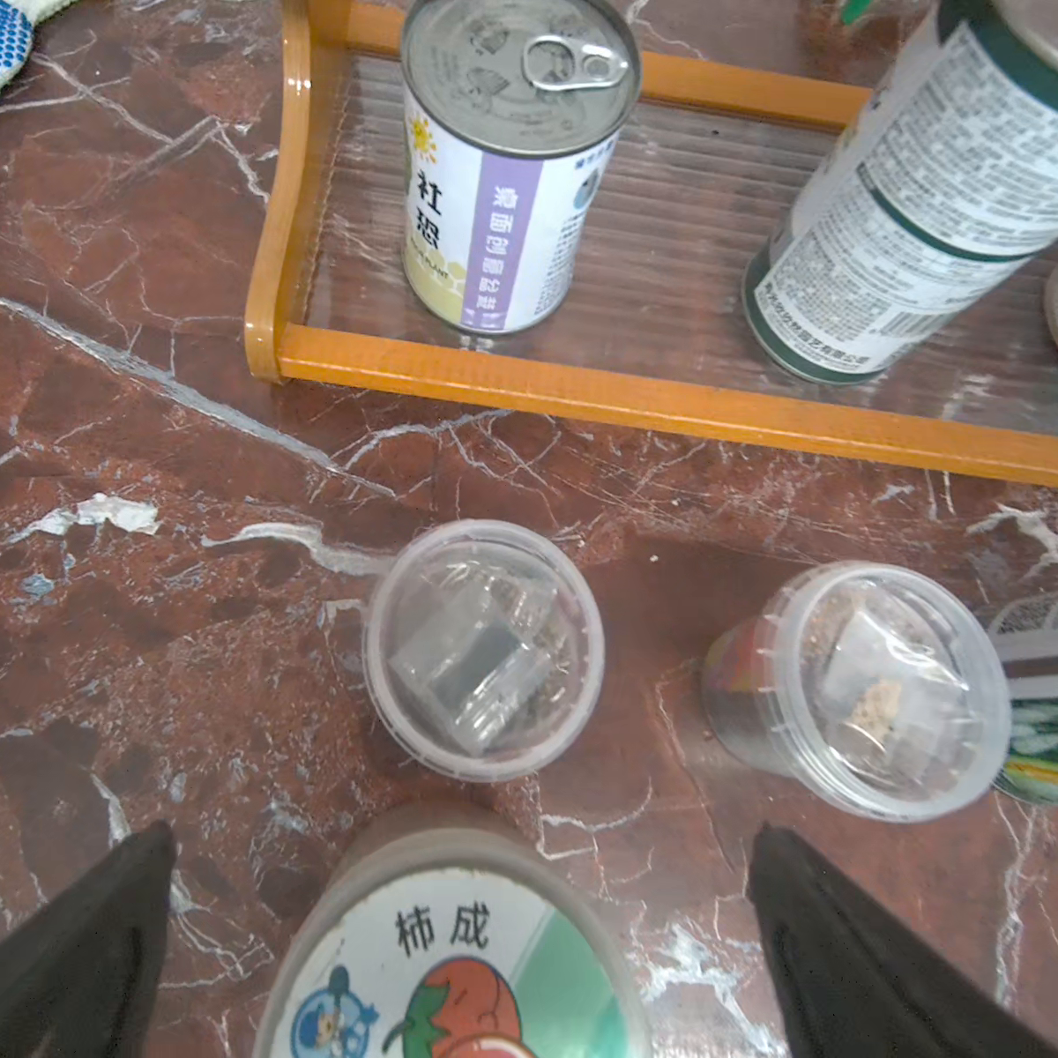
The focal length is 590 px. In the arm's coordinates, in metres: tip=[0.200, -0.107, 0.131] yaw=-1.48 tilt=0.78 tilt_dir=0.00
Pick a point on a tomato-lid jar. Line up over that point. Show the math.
Tomato-lid jar: pixel (457, 962)
Where the gripper would land: (425, 786)
Gap right in the picture ≈ 0.004 m
Gap up in the picture ≈ -0.025 m
Picture right, in the arm's axes = (cos(yaw), sin(yaw)) = (cos(-1.48), sin(-1.48)) = (0.091, -0.996)
Picture up, in the arm's axes = (-sin(yaw), cos(yaw)) = (0.996, 0.091)
Move = gap right * picture right + gap up * picture up = 0.004 * (0.091, -0.996) + (-0.025) * (0.996, 0.091) = (-0.025, -0.006) m
Goal = tip + move = (0.200, -0.107) + (-0.025, -0.006) = (0.175, -0.113) m
Length of the move = sqrt((-0.025)^2 + (-0.006)^2) = 0.026 m
Lined up already (within 0.02 m)? 0.026 >= 0.02, so no
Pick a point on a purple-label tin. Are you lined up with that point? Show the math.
Purple-label tin: pixel (507, 175)
Where the gripper would land: (425, 786)
Gap right in the picture ≈ 0.018 m
Gap up in the picture ≈ 0.167 m
Picture right, in the arm's axes = (cos(yaw), sin(yaw)) = (cos(-1.48), sin(-1.48)) = (0.091, -0.996)
Picture up, in the arm's axes = (-sin(yaw), cos(yaw)) = (0.996, 0.091)
Move = gap right * picture right + gap up * picture up = 0.018 * (0.091, -0.996) + 0.167 * (0.996, 0.091) = (0.168, -0.003) m
Goal = tip + move = (0.200, -0.107) + (0.168, -0.003) = (0.368, -0.110) m
Length of the move = sqrt(0.168^2 + (-0.003)^2) = 0.168 m
Lined up (within 0.02 m)? 0.168 >= 0.02, so no
